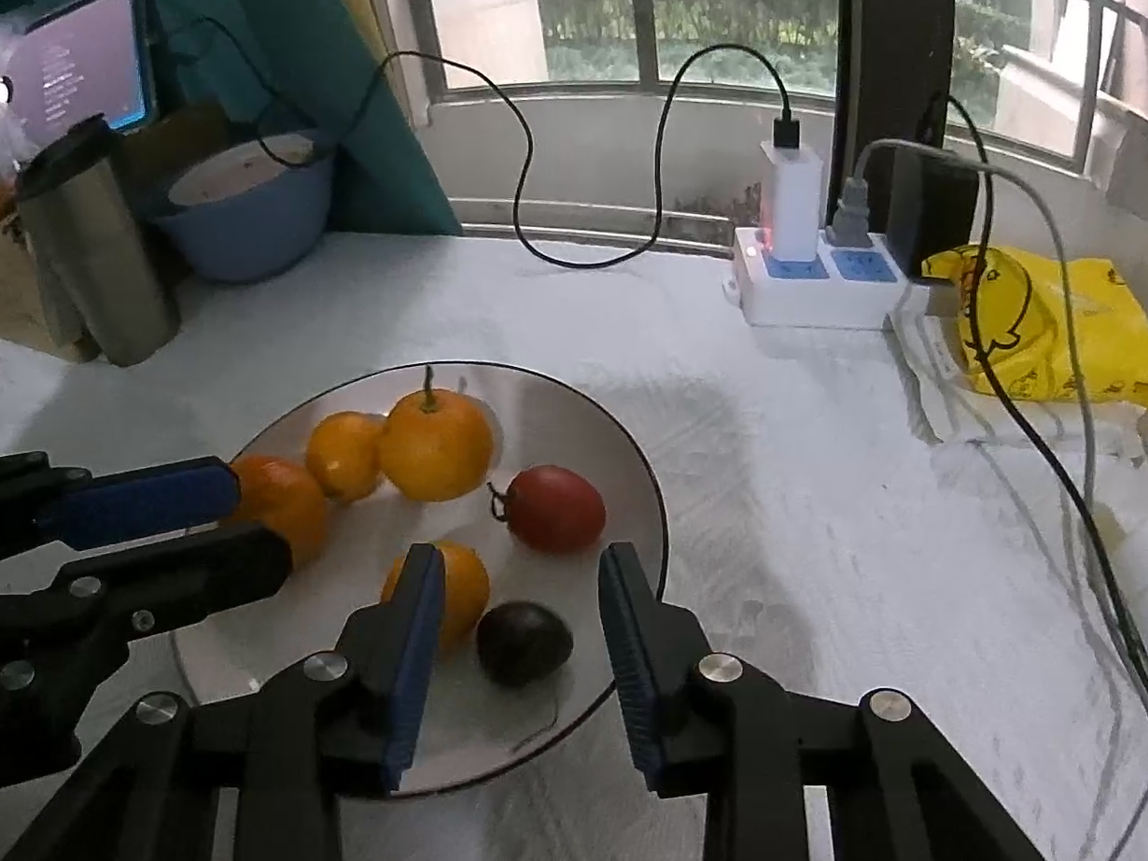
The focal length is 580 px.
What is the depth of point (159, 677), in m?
0.178
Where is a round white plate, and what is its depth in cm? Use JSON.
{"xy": [651, 489], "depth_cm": 18.7}
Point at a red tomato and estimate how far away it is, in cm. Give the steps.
Pixel: (554, 508)
Opposite edges: (522, 543), (586, 479)
Apparent span = √((586 − 522)² + (543 − 479)²) = 91 px
True span ≈ 3.1 cm
Distance = focal length × true span ÷ apparent span = 580 × 3.1 ÷ 91 = 19.8 cm
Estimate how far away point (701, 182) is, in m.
1.647
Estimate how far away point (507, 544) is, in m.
0.206
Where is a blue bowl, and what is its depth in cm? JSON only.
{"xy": [249, 209], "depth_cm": 34.8}
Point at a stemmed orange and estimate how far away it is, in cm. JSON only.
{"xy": [436, 447], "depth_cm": 20.8}
